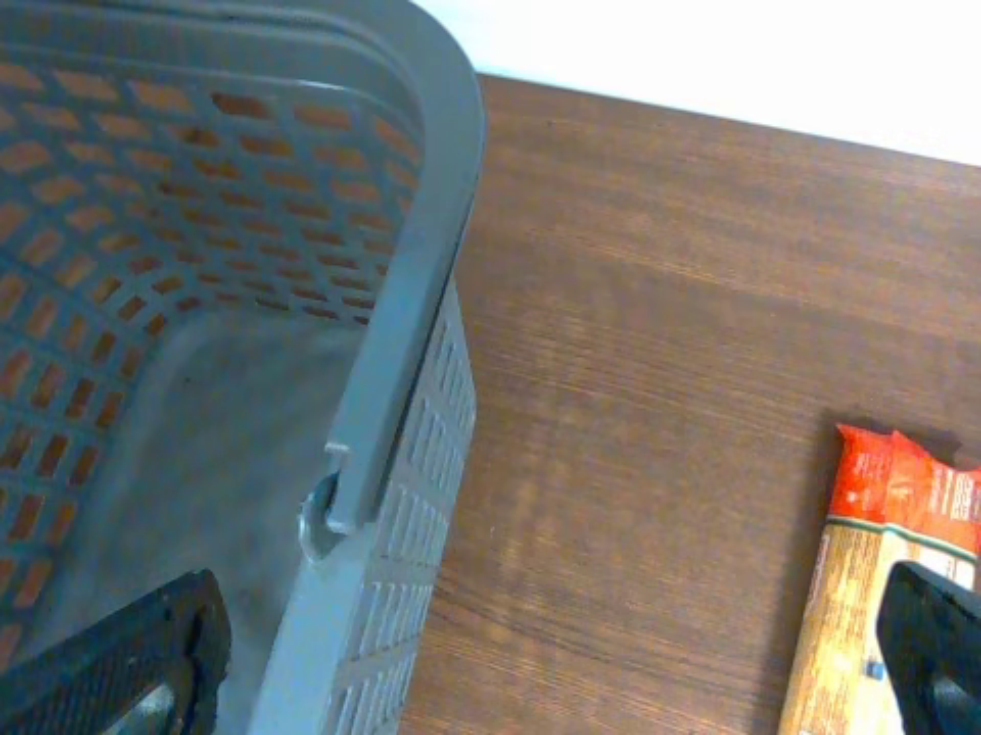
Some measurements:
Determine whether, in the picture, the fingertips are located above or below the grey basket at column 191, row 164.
below
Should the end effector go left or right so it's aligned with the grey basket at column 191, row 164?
left
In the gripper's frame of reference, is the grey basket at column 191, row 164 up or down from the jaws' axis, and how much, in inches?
up: 0.9 in
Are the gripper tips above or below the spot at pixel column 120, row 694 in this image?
above
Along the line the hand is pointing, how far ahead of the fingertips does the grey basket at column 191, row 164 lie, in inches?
~9.9 in
